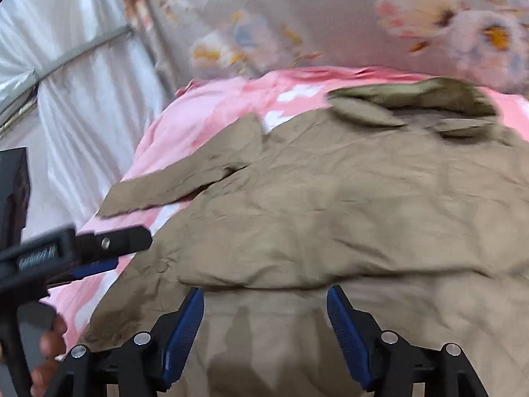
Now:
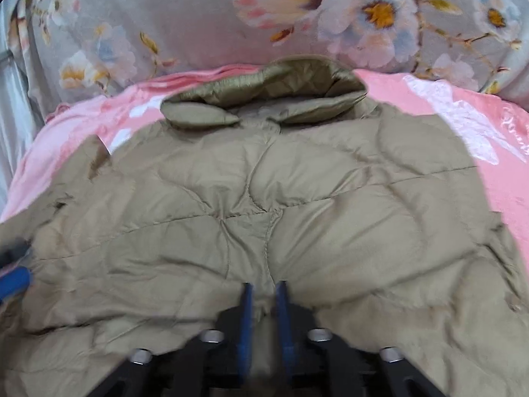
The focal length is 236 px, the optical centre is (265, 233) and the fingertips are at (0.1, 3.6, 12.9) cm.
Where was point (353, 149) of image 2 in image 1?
[504, 171]
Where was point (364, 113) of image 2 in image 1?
[498, 136]
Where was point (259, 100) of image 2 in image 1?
[411, 107]
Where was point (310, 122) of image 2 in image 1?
[460, 136]
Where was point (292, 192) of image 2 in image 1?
[471, 196]
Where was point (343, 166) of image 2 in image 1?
[499, 183]
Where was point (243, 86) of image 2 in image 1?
[406, 94]
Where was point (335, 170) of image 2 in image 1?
[495, 185]
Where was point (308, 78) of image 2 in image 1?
[455, 97]
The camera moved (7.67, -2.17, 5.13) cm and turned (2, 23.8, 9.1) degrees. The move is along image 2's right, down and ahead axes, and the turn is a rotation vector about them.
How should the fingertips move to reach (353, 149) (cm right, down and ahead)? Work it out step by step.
In image 1: (504, 171)
Lens distortion: too large to triangulate
Estimated depth ~ 17.5 cm
Right of the camera ~ 7.2 cm
Down from the camera ~ -6.9 cm
From the fingertips = (right, down, depth) - fingertips = (7.2, -6.9, 17.5) - (0.1, 3.6, 12.9) = (7.1, -10.5, 4.6) cm
If I closed now, would that point be between the fingertips? no
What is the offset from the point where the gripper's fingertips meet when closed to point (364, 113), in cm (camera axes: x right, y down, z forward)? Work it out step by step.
In image 1: (498, 136)
Lens distortion: too large to triangulate
Estimated depth ~ 23.0 cm
Right of the camera ~ 11.5 cm
Down from the camera ~ -13.9 cm
From the fingertips = (right, down, depth) - fingertips = (11.5, -13.9, 23.0) - (0.1, 3.6, 12.9) = (11.4, -17.5, 10.1) cm
If I closed now, would that point be between the fingertips? no
